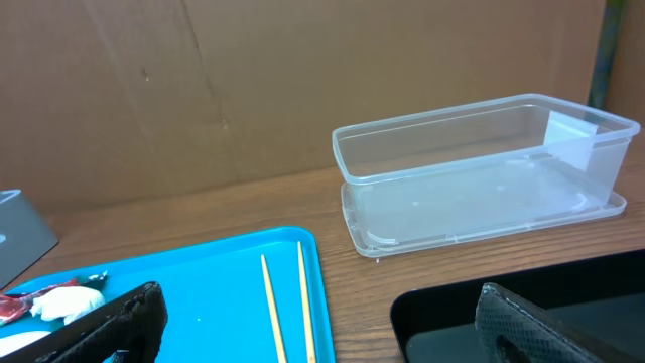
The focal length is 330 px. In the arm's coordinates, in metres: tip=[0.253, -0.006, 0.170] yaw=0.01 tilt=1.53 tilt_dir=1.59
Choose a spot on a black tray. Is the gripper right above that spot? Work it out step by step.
Black tray: at (590, 290)
Going straight down, the gripper lands: below the image
Gap right in the image: about 0.202 m
Gap up in the image: about 0.136 m
Image right, in the arm's axes = (cos(yaw), sin(yaw)) = (cos(0.01), sin(0.01)) = (1.000, 0.010)
Image up, in the arm's axes = (-sin(yaw), cos(yaw)) = (-0.010, 1.000)
Move = gap right * image right + gap up * image up = 0.202 * (1.000, 0.010) + 0.136 * (-0.010, 1.000) = (0.201, 0.138) m
New position = tip + move = (0.253, -0.006) + (0.201, 0.138) = (0.454, 0.132) m
Distance to move = sqrt(0.201^2 + 0.138^2) = 0.244 m
Lined up (within 0.02 m)? 0.244 >= 0.02, so no
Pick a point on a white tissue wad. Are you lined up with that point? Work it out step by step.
White tissue wad: at (66, 303)
Going straight down, the gripper lands: below the image
Gap right in the image: about -0.306 m
Gap up in the image: about 0.182 m
Image right, in the arm's axes = (cos(yaw), sin(yaw)) = (cos(0.01), sin(0.01)) = (1.000, 0.010)
Image up, in the arm's axes = (-sin(yaw), cos(yaw)) = (-0.010, 1.000)
Move = gap right * image right + gap up * image up = -0.306 * (1.000, 0.010) + 0.182 * (-0.010, 1.000) = (-0.308, 0.179) m
New position = tip + move = (0.253, -0.006) + (-0.308, 0.179) = (-0.055, 0.173) m
Distance to move = sqrt((-0.308)^2 + 0.179^2) = 0.356 m
Lined up (within 0.02 m)? 0.356 >= 0.02, so no
